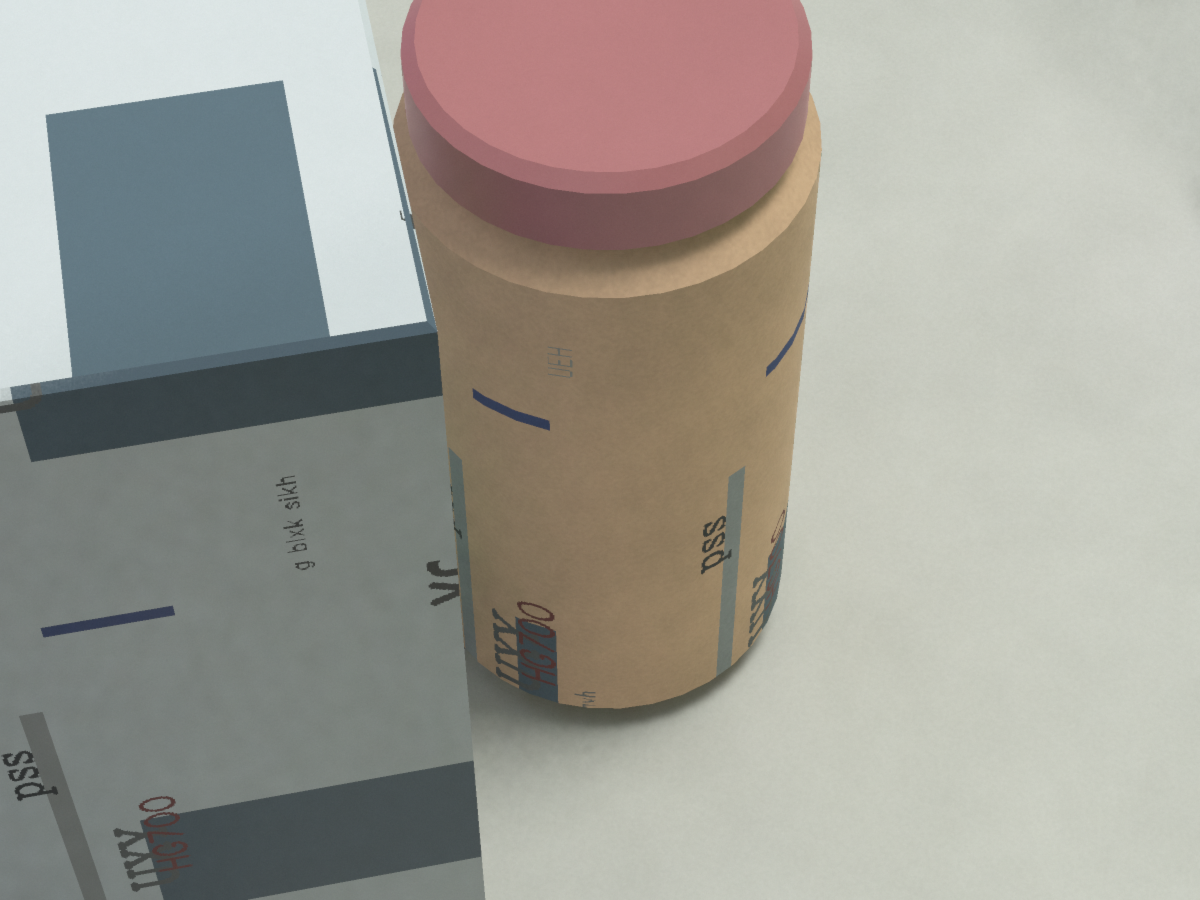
Estimate the camera's range to the jar seen at column 614, row 323.
348 mm
Estimate depth: the spot at column 268, row 338.
225 mm
I need the actual distance from the jar seen at column 614, row 323 to the spot at column 541, row 802, not the on-screen one.
109 mm
what depth is the spot at column 541, row 802 at
424 mm
What distance separates the spot at column 157, row 328 from the camera?
226 mm
